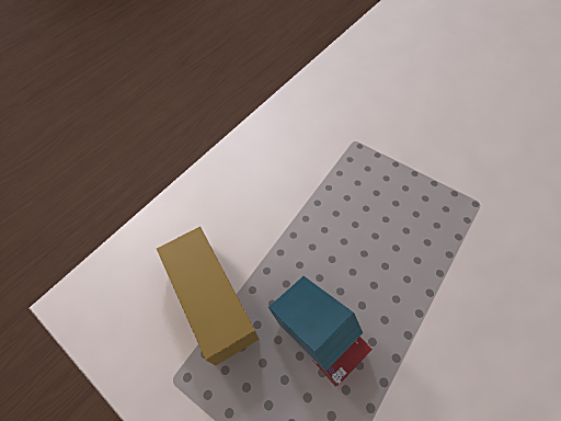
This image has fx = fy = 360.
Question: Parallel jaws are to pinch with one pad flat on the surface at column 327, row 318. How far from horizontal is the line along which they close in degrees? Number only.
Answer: 58

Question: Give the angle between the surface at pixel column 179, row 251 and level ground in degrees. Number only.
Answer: 0

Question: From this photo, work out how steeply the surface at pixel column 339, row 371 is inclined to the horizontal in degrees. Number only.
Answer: 0

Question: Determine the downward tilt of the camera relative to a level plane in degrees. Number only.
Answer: 61

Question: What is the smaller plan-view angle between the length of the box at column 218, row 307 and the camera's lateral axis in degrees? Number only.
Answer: 60

